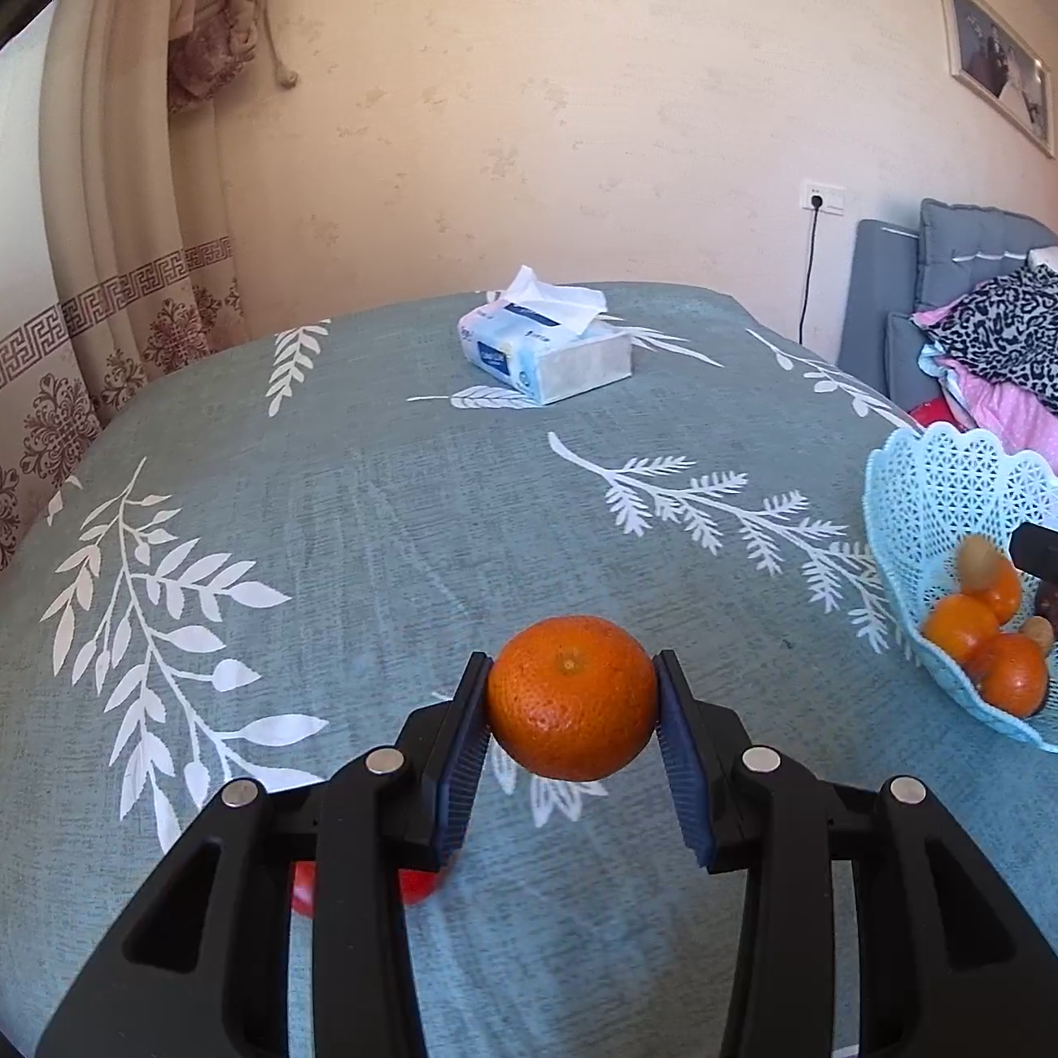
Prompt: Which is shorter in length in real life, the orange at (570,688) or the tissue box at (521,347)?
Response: orange

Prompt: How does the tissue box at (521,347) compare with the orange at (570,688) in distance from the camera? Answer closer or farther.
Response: farther

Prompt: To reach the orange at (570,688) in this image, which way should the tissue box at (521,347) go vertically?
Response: down

